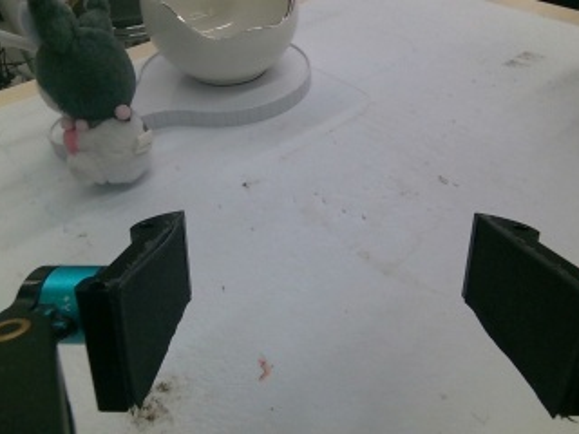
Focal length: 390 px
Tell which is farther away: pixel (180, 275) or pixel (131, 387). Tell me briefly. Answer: Checking pixel (180, 275) against pixel (131, 387), the farther from the camera turns out to be pixel (180, 275).
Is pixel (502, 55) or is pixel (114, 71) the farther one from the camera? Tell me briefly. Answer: Checking pixel (502, 55) against pixel (114, 71), the farther from the camera turns out to be pixel (502, 55).
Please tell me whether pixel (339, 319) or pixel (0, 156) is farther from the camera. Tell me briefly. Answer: Looking at pixel (339, 319) and pixel (0, 156), the one further back is pixel (0, 156).
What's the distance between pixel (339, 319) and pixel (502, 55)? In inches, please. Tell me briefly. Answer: Pixel (339, 319) and pixel (502, 55) are 15.0 in apart.
